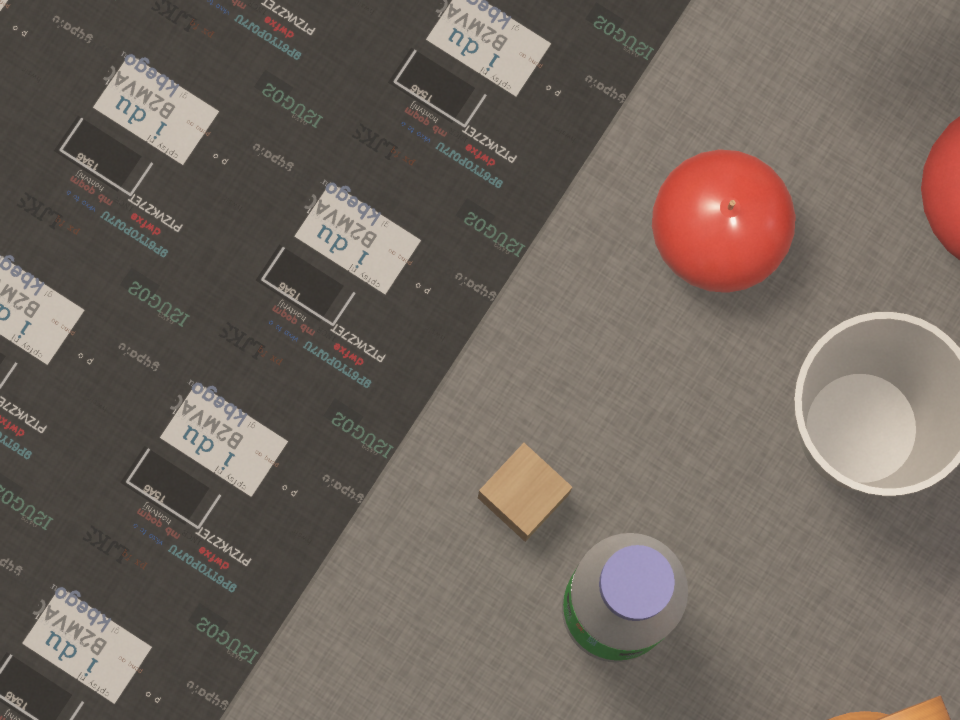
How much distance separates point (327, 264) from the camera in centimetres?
218.5

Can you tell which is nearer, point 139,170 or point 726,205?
point 726,205

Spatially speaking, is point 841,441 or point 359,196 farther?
point 359,196

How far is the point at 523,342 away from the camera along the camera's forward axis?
4.735 ft

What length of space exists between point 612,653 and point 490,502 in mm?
91

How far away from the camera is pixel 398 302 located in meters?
2.182

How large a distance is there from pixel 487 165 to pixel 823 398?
2.591ft

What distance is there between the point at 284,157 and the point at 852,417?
0.834 metres

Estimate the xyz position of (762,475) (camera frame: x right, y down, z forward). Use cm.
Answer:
(12.8, 5.2, 143.6)

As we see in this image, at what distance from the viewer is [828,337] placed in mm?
1363

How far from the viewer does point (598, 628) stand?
132.3cm

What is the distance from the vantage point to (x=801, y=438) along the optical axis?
4.517 feet

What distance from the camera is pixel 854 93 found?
146.5 cm

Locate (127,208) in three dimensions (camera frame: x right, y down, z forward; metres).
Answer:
(-0.243, -0.104, 2.188)

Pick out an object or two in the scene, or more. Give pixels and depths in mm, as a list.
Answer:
- cube [524,492]: 1403 mm

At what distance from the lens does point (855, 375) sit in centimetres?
144.0

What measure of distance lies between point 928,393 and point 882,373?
30 mm

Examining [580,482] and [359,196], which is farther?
[359,196]
